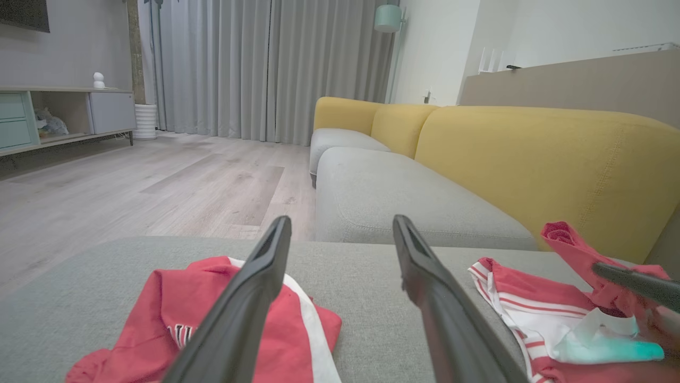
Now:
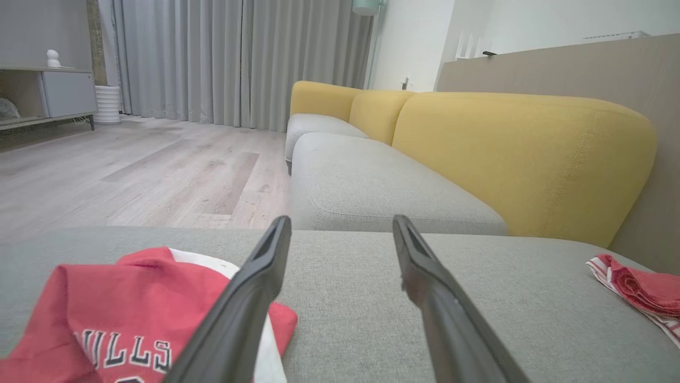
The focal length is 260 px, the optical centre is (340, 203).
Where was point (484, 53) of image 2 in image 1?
[508, 67]
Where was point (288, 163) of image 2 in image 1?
[312, 176]
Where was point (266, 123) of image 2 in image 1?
[291, 138]
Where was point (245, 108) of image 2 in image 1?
[271, 123]
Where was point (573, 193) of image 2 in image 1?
[604, 208]
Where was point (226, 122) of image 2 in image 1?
[252, 137]
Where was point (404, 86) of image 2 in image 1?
[426, 100]
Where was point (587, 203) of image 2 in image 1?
[619, 218]
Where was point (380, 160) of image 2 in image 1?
[405, 175]
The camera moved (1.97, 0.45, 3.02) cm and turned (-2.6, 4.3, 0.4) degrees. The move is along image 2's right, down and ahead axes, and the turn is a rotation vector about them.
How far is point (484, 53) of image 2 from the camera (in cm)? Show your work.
Match in image 1: (508, 67)
Lens distortion: small
Without the rotation = (508, 67) rotated by (2.6, -4.3, -0.4) degrees = (484, 57)
Shift in y = 57 − 53 = 4 px, too small to triangulate
Estimated depth ≈ 132.5 cm
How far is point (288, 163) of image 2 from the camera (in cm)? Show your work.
Match in image 1: (312, 176)
Lens distortion: small
Without the rotation = (312, 176) rotated by (2.6, -4.3, -0.4) degrees = (292, 164)
Shift in x = 292 − 288 = 4 px, too small to triangulate
Estimated depth ≈ 179.0 cm
